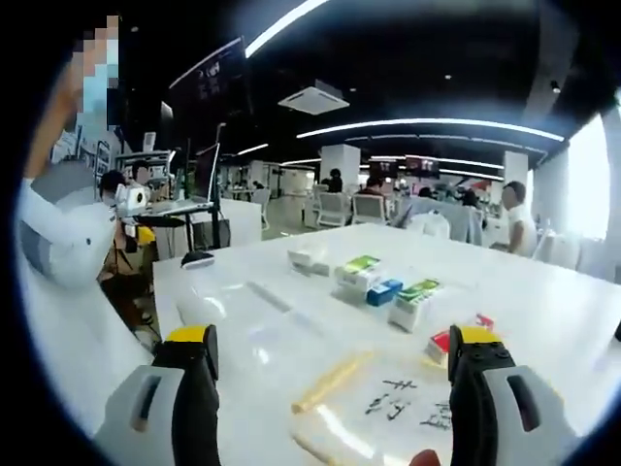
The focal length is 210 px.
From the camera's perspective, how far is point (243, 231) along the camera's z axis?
6.889ft

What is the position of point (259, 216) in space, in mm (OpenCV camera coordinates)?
(-790, -220, 2225)

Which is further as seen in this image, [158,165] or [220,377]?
[158,165]

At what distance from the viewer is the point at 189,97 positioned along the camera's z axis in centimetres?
66.1

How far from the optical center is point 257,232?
225.0 cm

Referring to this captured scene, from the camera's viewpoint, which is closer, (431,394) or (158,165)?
(431,394)

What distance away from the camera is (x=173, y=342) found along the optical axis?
6.8 centimetres

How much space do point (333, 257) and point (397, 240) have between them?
0.402 meters

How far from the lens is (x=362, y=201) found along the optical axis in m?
2.631

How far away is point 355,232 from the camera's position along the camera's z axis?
1.015 metres

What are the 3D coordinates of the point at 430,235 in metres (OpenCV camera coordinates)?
(0.591, -0.007, 1.114)

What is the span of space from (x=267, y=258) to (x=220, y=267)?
14.6 cm

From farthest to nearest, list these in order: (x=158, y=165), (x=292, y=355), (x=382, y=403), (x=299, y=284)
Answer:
(x=158, y=165), (x=299, y=284), (x=292, y=355), (x=382, y=403)

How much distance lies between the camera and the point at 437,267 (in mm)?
586

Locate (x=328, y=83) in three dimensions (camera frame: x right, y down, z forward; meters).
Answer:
(-0.023, -2.524, 2.735)

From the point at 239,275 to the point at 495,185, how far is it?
5900mm

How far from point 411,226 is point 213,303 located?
3.715ft

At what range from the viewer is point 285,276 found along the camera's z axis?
49.1 centimetres

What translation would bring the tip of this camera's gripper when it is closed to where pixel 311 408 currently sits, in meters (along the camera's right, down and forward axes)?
(-0.029, 0.117, 0.026)

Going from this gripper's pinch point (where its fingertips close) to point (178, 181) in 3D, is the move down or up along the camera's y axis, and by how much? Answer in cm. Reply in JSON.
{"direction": "up", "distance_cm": 47.2}

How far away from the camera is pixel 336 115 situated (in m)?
3.978

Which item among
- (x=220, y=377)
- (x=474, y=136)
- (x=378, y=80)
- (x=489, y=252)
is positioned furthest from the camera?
(x=474, y=136)

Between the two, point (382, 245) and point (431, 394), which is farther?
point (382, 245)

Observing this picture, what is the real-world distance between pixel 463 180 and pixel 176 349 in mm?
5768

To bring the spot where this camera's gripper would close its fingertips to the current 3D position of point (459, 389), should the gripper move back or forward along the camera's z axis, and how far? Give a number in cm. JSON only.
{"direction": "back", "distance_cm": 7.6}

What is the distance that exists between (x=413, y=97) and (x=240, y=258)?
3797 mm

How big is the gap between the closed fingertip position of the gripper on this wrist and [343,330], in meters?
0.202
